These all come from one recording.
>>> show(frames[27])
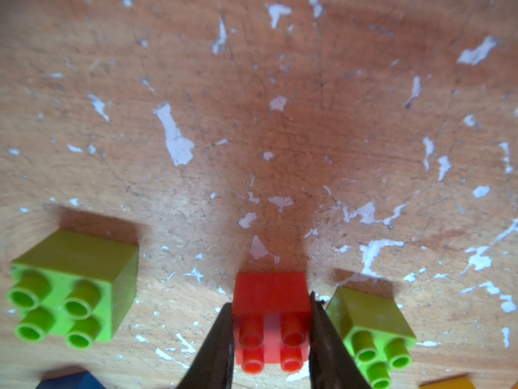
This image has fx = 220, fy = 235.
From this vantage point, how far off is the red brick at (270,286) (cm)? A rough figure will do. 9 cm
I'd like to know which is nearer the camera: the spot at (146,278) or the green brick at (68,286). the green brick at (68,286)
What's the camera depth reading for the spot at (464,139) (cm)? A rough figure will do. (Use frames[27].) 7 cm
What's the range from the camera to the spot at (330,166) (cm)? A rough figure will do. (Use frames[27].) 8 cm
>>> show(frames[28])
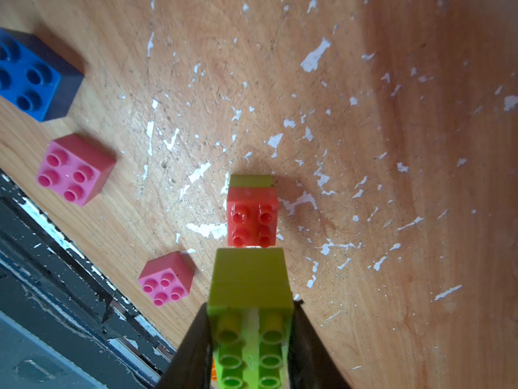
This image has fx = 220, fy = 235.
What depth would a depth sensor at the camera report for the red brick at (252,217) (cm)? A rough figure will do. 13 cm
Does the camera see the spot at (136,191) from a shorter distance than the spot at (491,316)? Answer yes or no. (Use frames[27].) yes
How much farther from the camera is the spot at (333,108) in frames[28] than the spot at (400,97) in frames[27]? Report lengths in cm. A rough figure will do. 8 cm
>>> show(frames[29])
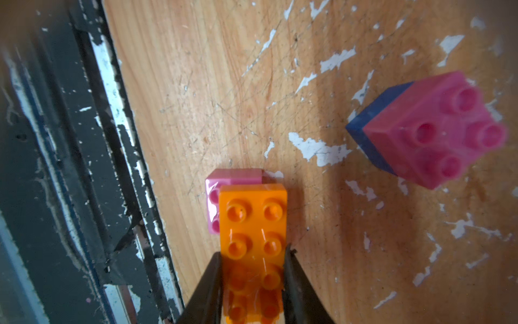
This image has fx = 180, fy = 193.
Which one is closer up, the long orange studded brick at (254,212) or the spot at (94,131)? the long orange studded brick at (254,212)
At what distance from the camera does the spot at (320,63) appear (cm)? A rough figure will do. 10 cm
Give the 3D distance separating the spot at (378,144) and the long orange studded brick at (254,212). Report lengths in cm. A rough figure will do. 6 cm
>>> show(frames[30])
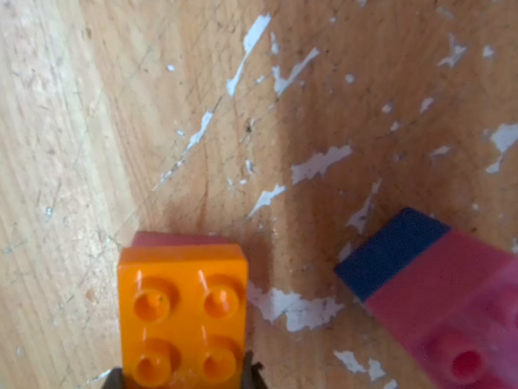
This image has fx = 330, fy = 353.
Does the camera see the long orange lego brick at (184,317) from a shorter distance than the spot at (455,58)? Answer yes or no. yes
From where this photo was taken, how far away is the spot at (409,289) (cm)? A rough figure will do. 10 cm
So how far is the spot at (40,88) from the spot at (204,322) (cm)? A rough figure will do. 8 cm
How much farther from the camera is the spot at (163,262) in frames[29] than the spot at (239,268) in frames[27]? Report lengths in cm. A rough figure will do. 3 cm
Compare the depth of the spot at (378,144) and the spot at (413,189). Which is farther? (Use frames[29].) the spot at (413,189)
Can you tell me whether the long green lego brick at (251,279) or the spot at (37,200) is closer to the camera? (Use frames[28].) the long green lego brick at (251,279)
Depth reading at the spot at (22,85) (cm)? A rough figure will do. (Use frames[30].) 9 cm
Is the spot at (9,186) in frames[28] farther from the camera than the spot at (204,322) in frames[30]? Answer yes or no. yes
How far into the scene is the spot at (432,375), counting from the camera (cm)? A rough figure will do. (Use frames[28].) 30 cm
